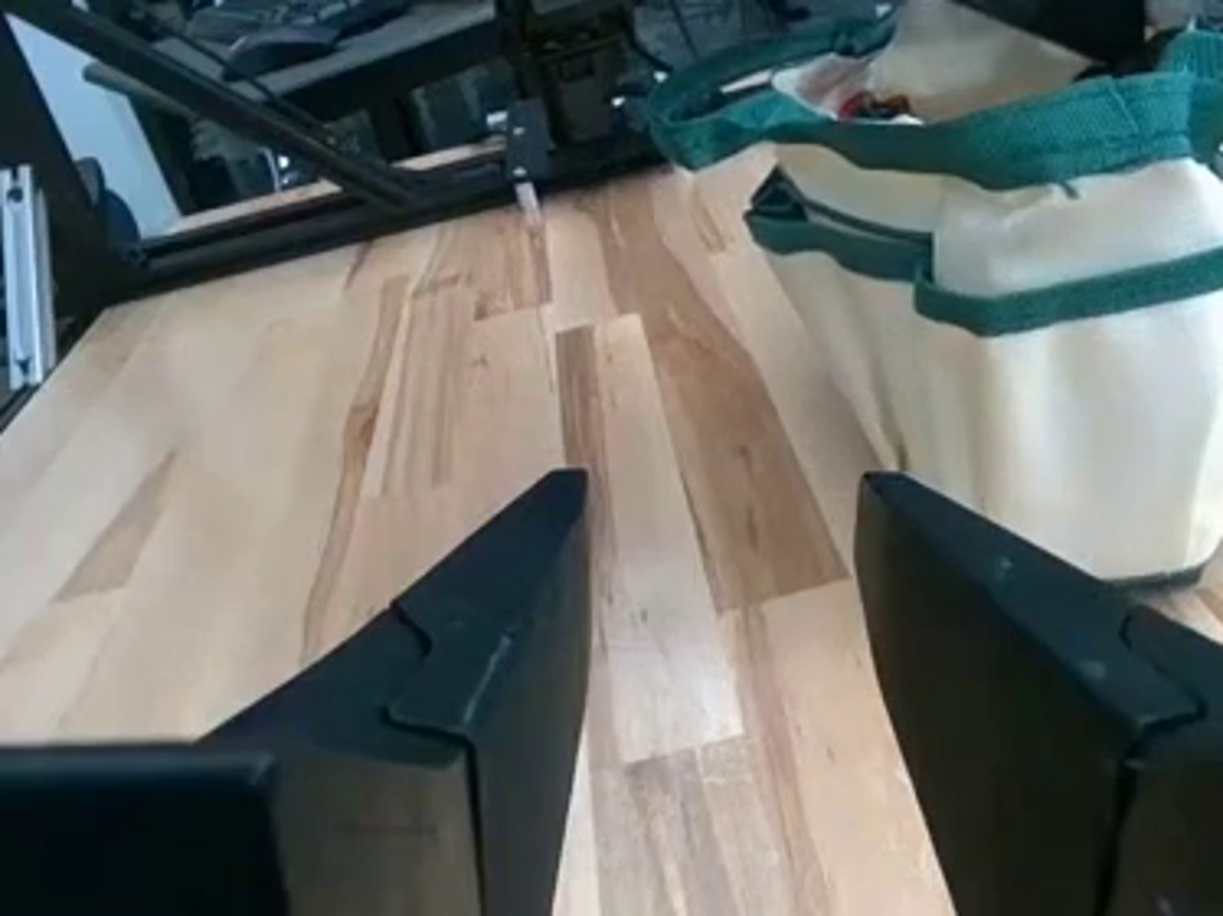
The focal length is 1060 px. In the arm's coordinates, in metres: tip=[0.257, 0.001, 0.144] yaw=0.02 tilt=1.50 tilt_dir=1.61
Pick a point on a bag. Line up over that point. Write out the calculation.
Bag: at (1025, 246)
Going straight down, the gripper lands: below the picture
Offset right in the picture ≈ 0.069 m
Offset up in the picture ≈ 0.128 m
Picture right, in the arm's axes = (cos(yaw), sin(yaw)) = (cos(0.02), sin(0.02)) = (1.000, 0.020)
Picture up, in the arm's axes = (-sin(yaw), cos(yaw)) = (-0.020, 1.000)
Move = offset right × picture right + offset up × picture up = 0.069 × (1.000, 0.020) + 0.128 × (-0.020, 1.000) = (0.066, 0.129) m
Target = tip + move = (0.257, 0.001) + (0.066, 0.129) = (0.323, 0.130) m
Length of the move = √(0.066² + 0.129²) = 0.145 m
Lined up before moving (within 0.02 m)? 0.145 ≥ 0.02, so no
